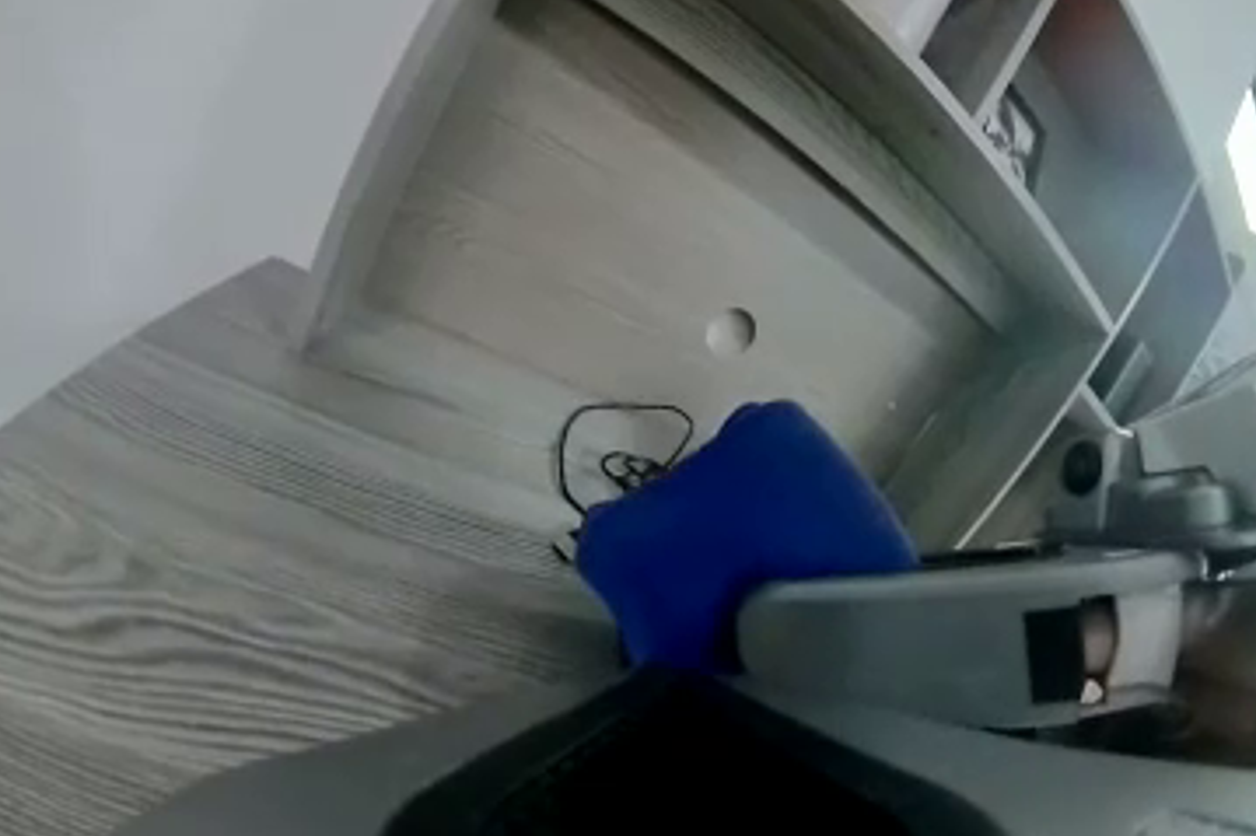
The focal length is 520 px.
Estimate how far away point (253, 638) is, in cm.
12.6
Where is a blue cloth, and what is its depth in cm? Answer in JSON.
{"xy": [767, 501], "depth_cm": 13.6}
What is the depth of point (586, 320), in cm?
44.8
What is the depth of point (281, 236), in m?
0.35
